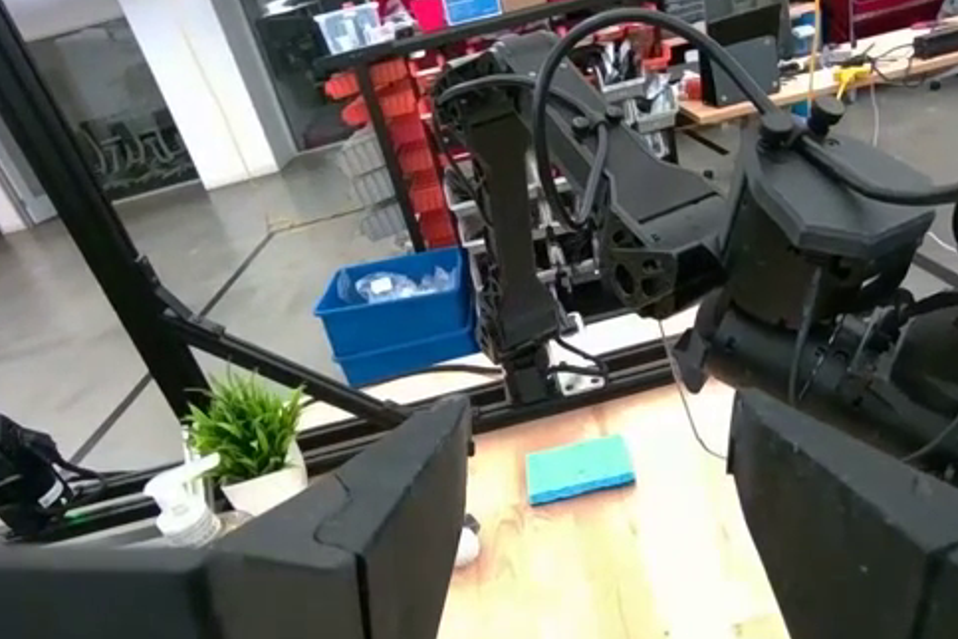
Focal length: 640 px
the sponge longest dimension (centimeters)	10.4
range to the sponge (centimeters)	63.1
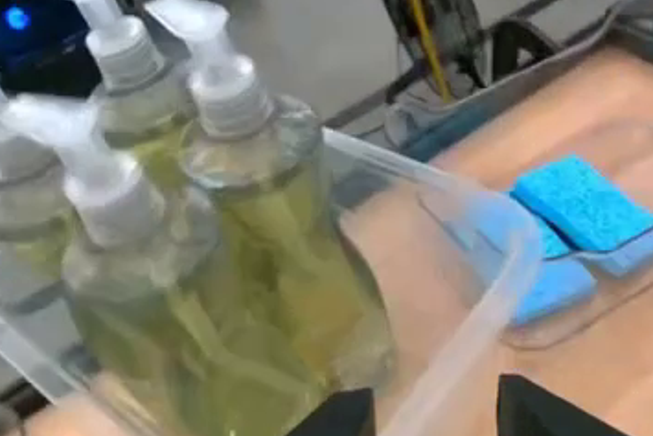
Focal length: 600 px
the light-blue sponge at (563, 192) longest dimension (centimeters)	10.7
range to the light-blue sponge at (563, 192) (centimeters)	43.7
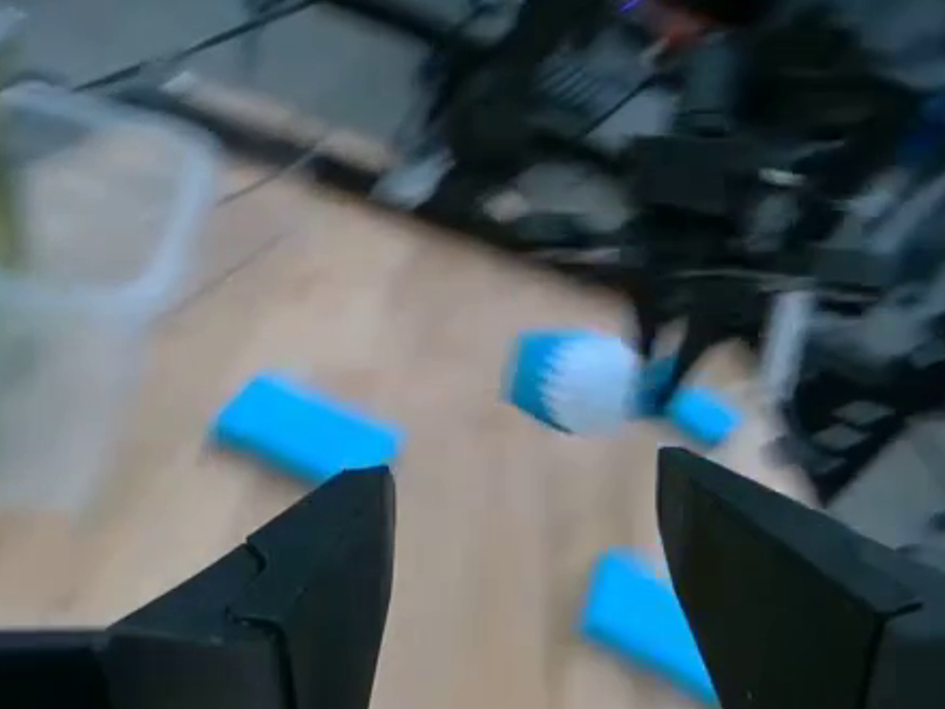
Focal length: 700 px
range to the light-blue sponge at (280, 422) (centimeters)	42.7
